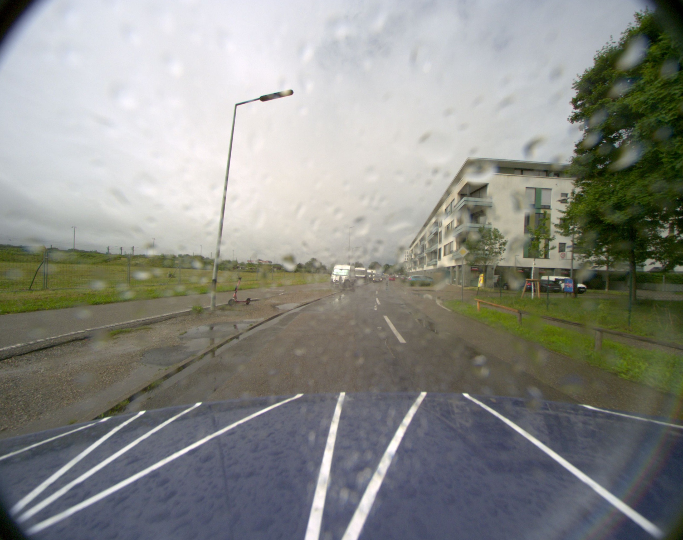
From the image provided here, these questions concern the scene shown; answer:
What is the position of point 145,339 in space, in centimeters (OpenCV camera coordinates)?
(-456, 154, 552)

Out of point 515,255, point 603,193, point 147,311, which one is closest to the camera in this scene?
point 147,311

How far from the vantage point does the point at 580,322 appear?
8.39 metres

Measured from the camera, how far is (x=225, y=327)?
7.09 m

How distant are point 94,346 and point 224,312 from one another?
4143 mm

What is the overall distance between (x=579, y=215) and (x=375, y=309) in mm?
11119

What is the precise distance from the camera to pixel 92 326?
595cm

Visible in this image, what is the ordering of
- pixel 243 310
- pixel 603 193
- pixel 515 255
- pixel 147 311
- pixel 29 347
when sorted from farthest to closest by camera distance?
1. pixel 515 255
2. pixel 603 193
3. pixel 243 310
4. pixel 147 311
5. pixel 29 347

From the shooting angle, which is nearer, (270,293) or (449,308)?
(449,308)

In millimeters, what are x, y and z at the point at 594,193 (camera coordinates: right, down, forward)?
(12077, -3805, 11513)

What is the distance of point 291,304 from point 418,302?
23.7ft

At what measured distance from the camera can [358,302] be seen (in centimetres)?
1308

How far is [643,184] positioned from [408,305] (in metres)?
10.0

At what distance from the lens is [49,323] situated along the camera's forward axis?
19.3ft

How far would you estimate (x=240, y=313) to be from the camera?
9041 mm

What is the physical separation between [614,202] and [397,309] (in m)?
10.2

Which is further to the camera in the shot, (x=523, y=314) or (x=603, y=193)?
(x=603, y=193)

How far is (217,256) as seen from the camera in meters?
8.63

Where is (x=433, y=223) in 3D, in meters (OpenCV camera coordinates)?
(22.97, -12.27, 60.49)

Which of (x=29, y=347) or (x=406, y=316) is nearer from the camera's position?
(x=29, y=347)

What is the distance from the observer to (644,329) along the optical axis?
785 centimetres

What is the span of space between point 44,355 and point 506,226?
41.0 metres

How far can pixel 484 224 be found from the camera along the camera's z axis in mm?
32381
